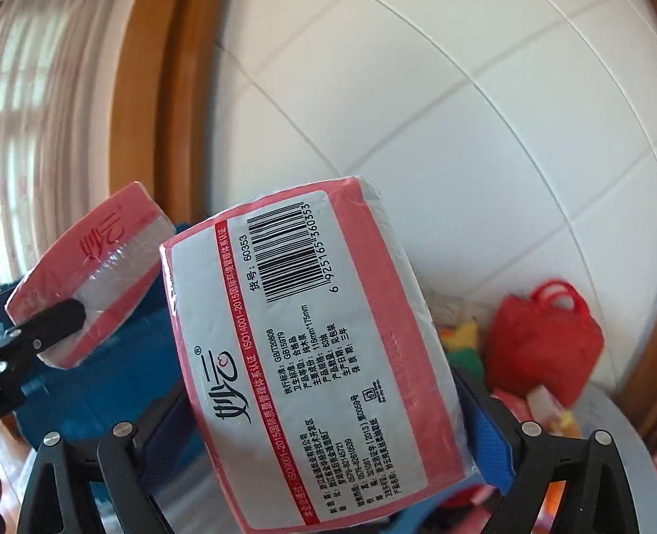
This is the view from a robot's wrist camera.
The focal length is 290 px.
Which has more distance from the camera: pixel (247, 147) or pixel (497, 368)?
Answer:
pixel (247, 147)
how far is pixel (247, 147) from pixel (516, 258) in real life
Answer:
about 30.7 in
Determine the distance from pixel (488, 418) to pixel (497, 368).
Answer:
about 25.0 in
